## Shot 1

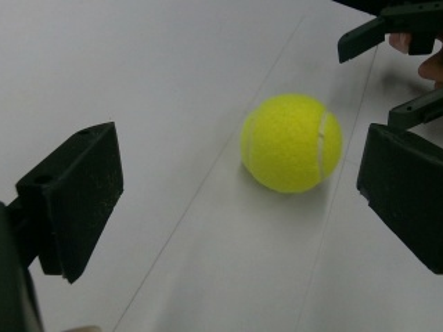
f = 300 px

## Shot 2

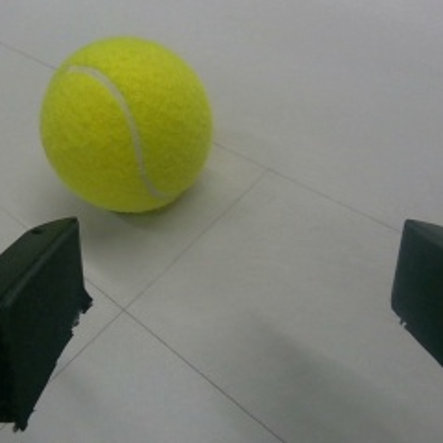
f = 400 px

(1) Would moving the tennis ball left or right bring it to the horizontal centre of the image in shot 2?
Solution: Right.
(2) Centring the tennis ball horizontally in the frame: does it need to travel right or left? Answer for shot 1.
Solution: Left.
